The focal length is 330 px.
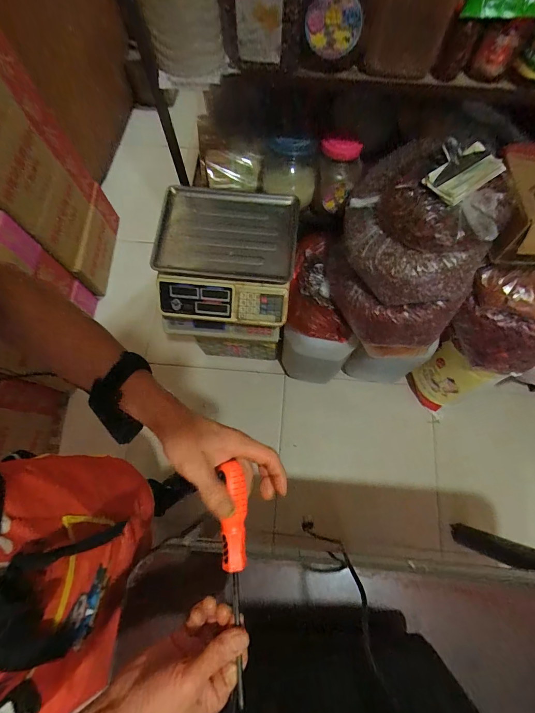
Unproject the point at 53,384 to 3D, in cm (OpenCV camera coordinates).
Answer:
(-79.7, 10.3, 124.7)

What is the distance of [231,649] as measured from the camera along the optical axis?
0.321 metres

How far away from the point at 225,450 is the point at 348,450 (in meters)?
1.141

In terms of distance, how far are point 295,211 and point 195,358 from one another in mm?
738

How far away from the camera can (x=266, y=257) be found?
823 mm

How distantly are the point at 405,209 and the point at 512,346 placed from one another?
1.491 feet

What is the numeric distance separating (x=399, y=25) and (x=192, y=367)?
3.870 ft

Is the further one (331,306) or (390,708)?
(331,306)

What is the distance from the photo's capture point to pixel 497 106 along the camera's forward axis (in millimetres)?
823

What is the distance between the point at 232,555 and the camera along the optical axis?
1.110 feet

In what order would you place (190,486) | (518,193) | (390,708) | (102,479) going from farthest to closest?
(190,486)
(518,193)
(102,479)
(390,708)

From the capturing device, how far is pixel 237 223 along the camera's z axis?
2.712ft

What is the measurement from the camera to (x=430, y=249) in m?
0.694

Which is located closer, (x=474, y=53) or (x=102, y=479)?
(x=102, y=479)

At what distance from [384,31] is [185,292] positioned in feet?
2.376

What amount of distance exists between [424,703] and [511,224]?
0.811 meters

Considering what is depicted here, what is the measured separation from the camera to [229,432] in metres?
0.366

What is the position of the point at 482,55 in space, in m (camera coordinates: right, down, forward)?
(0.419, -0.587, 0.652)

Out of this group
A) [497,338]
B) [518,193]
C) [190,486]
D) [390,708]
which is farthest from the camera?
[190,486]

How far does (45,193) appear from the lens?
104.7 cm

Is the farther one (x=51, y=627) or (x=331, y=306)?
(x=331, y=306)

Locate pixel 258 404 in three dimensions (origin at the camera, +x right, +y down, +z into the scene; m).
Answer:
(-0.038, 0.202, 1.395)

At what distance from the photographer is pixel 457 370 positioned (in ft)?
3.478
